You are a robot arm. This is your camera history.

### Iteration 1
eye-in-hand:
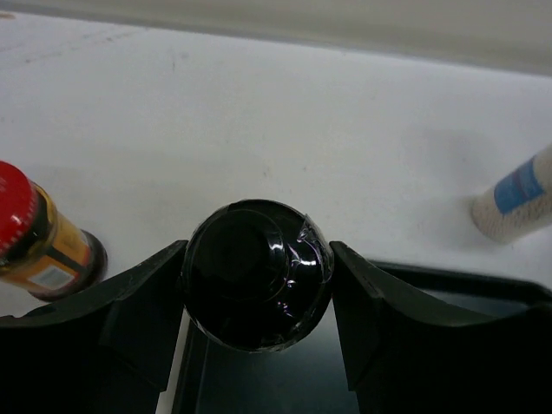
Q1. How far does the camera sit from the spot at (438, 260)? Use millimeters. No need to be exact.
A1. Maybe 344 millimeters.

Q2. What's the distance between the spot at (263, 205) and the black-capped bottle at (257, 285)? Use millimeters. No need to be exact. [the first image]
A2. They're about 37 millimeters apart.

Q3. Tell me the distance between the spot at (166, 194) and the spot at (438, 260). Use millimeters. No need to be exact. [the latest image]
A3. Roughly 287 millimeters in a straight line.


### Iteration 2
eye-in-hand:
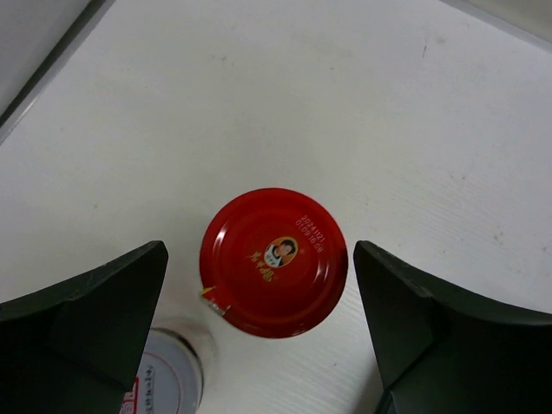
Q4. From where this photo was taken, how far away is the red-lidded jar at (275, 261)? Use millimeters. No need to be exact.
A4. I'd say 146 millimeters.


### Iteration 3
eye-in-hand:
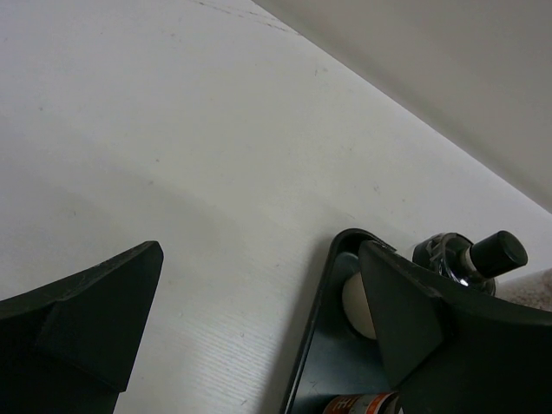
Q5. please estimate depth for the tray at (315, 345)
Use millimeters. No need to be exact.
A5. 279 millimeters from the camera.

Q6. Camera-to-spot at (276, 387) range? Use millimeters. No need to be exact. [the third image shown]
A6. I'd say 248 millimeters.

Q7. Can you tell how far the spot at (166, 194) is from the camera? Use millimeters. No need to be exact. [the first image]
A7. Around 347 millimeters.

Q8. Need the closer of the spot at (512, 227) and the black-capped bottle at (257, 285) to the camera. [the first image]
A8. The black-capped bottle at (257, 285), it seems.

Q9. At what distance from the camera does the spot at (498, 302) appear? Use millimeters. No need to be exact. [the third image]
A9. I'd say 81 millimeters.

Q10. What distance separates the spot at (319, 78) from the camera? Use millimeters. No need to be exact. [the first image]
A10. Roughly 440 millimeters from the viewpoint.

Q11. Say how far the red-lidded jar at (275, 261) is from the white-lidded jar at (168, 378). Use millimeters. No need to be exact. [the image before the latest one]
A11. Estimated: 86 millimeters.

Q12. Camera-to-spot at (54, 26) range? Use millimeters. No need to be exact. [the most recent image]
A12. It's 315 millimeters away.

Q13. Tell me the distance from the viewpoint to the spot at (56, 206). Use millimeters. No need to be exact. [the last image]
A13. Roughly 239 millimeters.

